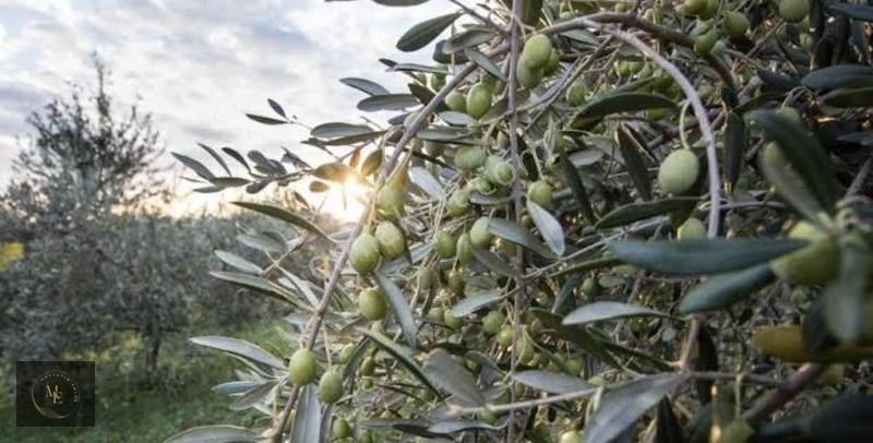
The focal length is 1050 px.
The estimated distance from the green olive at x=809, y=258 to the olive leaf at x=701, y=253 is 42mm.
Relative to the camera, the olive leaf at x=701, y=253 sits at a depth of 356mm.
The green olive at x=809, y=258 has a depth from the camera of 321mm.
Of the spot at pixel x=455, y=380 and the spot at pixel x=724, y=260, the one nearer the lens is the spot at pixel x=724, y=260.
The spot at pixel x=812, y=184 has a depth from the camera of 344mm.
From where the picture was taken, the spot at pixel x=668, y=259 is about 359mm away.
Measured point to point, the spot at pixel x=455, y=380 and the spot at pixel x=724, y=260 are 170mm apart.
